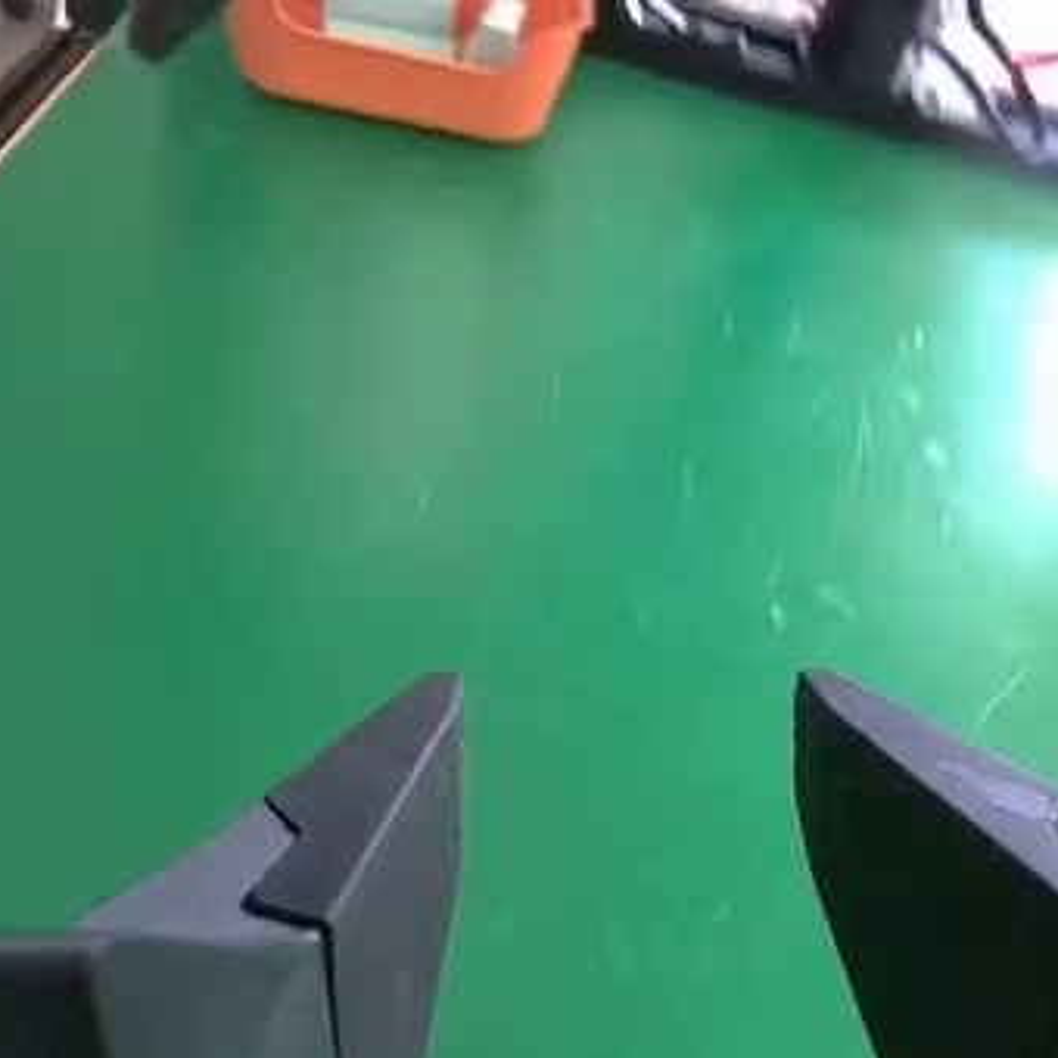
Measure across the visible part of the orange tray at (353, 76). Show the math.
Physical span ≈ 13.9 cm
Edge pixels: (241, 71), (567, 71)
Apparent span = 567 - 241 = 326 px
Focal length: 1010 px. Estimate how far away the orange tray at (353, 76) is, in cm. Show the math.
Distance = focal length * physical span / apparent span = 1010 * 13.9 / 326 = 43.1 cm
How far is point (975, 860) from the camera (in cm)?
7.0
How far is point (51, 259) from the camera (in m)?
0.347
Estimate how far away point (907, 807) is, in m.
0.080
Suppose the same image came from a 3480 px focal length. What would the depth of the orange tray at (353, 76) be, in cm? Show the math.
Distance = focal length * physical span / apparent span = 3480 * 13.9 / 326 = 148.4 cm
